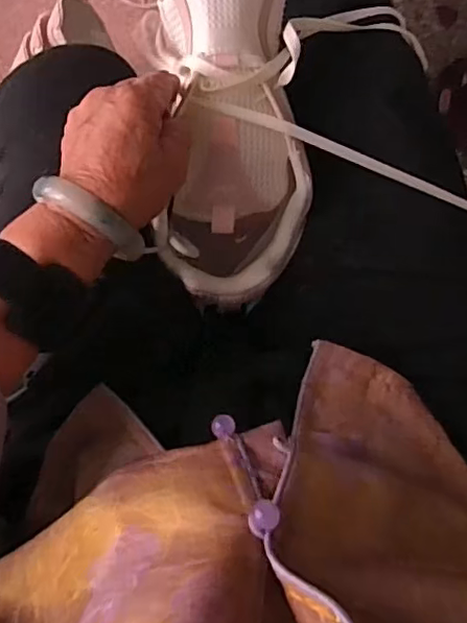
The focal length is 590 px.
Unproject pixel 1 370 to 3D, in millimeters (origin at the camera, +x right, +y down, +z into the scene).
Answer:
(-105, 24, 273)

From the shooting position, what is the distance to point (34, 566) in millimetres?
245

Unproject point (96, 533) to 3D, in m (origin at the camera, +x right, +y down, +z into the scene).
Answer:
(-0.052, 0.081, 0.240)

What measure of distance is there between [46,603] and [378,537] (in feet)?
0.419

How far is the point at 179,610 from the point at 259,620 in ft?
0.112

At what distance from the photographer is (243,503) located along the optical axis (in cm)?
23.2

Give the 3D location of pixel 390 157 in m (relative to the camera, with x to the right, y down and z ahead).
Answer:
(0.105, -0.106, 0.386)

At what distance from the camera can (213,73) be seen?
35.2 centimetres

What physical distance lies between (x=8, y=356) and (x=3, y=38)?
0.547m

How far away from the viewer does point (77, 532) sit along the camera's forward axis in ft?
0.797

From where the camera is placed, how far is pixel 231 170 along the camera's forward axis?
1.254ft

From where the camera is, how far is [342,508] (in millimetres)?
249

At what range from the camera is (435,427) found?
339 millimetres

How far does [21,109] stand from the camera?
0.370 meters

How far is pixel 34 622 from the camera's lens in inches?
9.13
